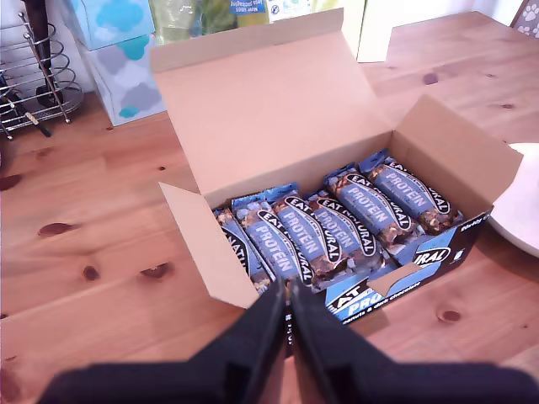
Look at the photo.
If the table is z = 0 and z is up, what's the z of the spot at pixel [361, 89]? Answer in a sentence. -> The spot at pixel [361, 89] is 11.9 centimeters above the table.
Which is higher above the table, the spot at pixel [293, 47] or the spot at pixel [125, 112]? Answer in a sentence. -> Of the spot at pixel [293, 47] and the spot at pixel [125, 112], the spot at pixel [293, 47] is higher.
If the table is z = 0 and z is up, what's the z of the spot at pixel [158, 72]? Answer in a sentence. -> Measured up from the table, the spot at pixel [158, 72] is at 16.2 centimeters.
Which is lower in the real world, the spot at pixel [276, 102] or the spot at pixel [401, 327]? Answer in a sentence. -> The one that's lower is the spot at pixel [401, 327].
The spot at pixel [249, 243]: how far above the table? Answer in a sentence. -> Measured up from the table, the spot at pixel [249, 243] is at 7.3 centimeters.
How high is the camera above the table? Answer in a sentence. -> The lens's height over the table is 34.7 centimeters.
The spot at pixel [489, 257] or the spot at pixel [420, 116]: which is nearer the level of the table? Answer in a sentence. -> The one that's lower is the spot at pixel [489, 257].
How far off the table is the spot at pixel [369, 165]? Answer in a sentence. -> The spot at pixel [369, 165] is 5.6 centimeters above the table.
